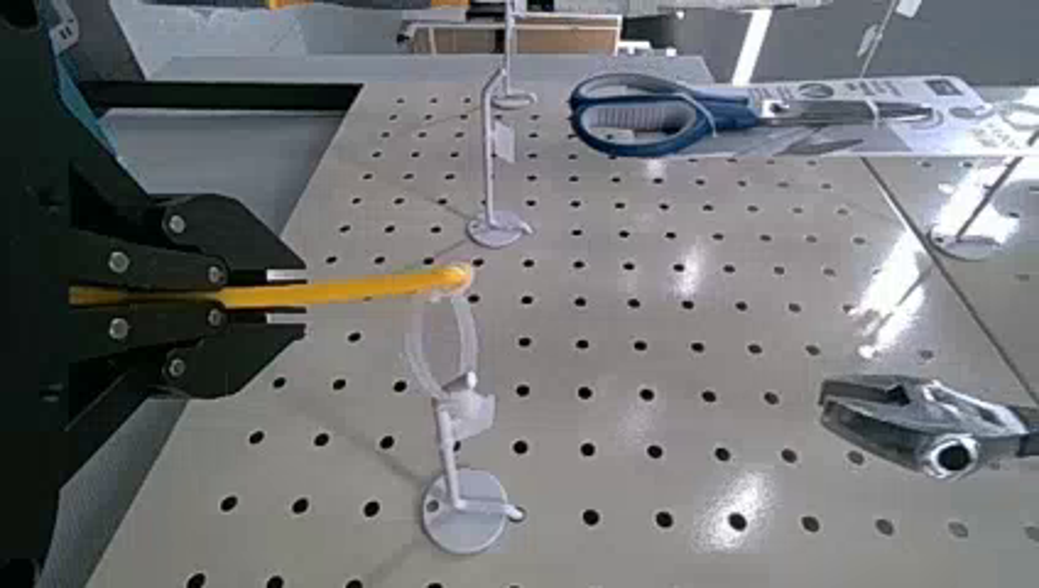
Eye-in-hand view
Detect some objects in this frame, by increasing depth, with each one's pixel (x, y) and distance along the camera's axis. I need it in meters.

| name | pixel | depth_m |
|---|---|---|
| pliers | [927, 427] | 0.126 |
| white hook stand | [466, 510] | 0.205 |
| blue handled scissors | [677, 116] | 0.252 |
| white hook stand | [961, 246] | 0.318 |
| white hook stand | [493, 229] | 0.325 |

